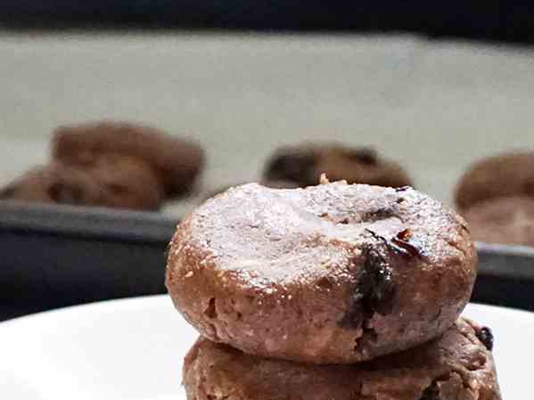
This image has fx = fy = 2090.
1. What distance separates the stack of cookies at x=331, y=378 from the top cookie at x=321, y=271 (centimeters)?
Just about 2.2 centimeters.
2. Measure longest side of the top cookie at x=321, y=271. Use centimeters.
Looks like 5.1 centimeters.
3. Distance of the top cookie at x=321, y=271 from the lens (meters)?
Estimated at 0.344 meters.
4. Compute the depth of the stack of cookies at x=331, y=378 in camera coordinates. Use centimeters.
35.6 centimeters from the camera.
